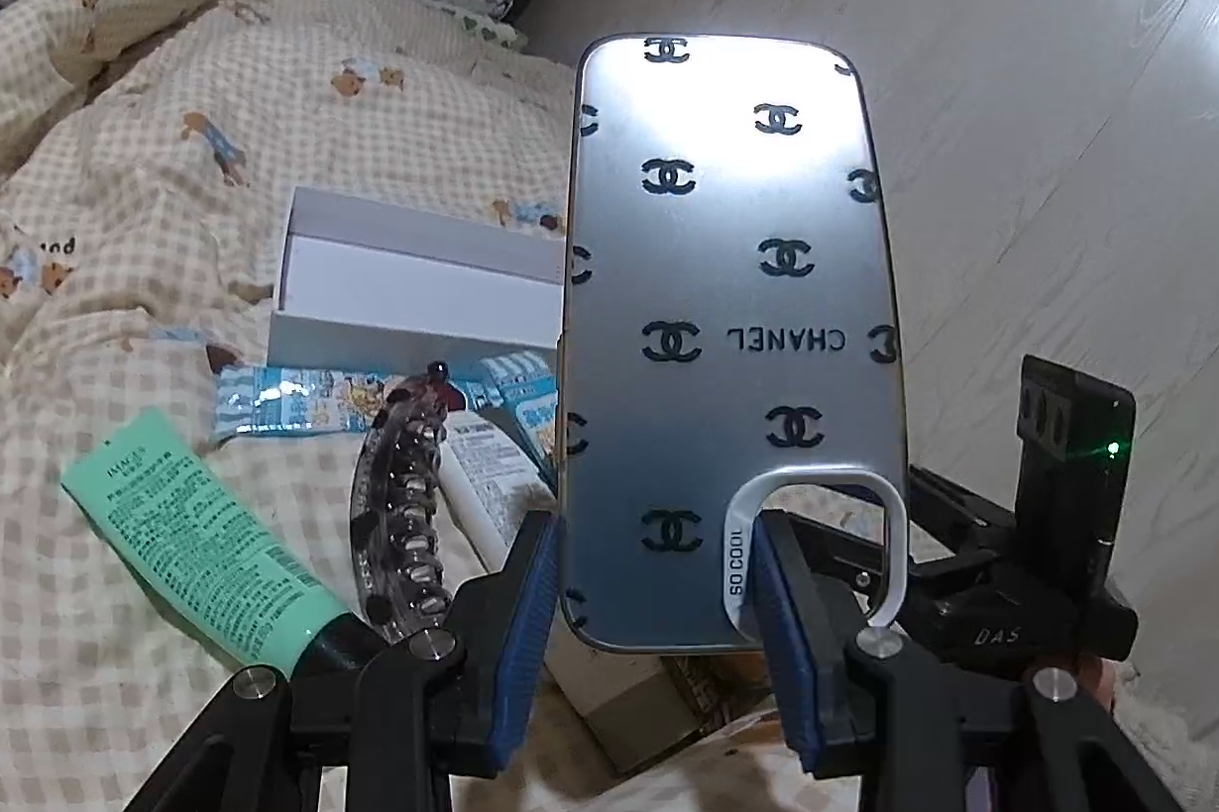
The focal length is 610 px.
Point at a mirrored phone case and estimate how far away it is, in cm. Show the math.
Location: (727, 314)
Endpoints: (563, 347), (900, 339)
Apparent size = √((900 − 563)² + (347 − 339)²) = 337 px
Physical size ≈ 7.2 cm
Distance = focal length × physical size / apparent size = 610 × 7.2 / 337 = 13.0 cm
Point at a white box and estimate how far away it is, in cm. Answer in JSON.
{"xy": [412, 285], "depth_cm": 39.1}
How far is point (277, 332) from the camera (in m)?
0.23
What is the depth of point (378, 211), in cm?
39.5
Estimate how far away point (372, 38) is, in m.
0.74
